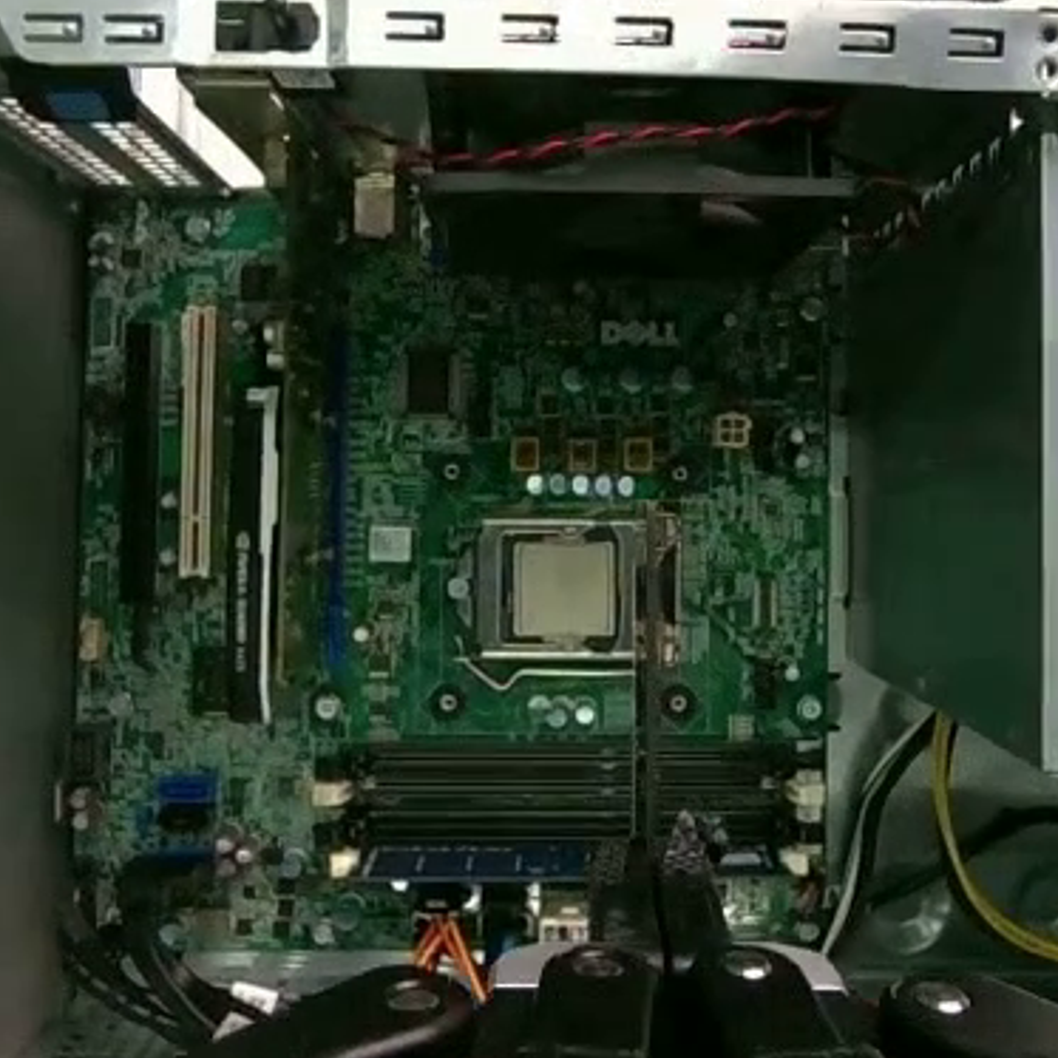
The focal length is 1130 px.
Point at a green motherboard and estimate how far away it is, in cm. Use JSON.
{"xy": [404, 503], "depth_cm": 36.9}
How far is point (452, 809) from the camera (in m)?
0.361
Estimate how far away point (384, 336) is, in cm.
37.1
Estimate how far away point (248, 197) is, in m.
0.371
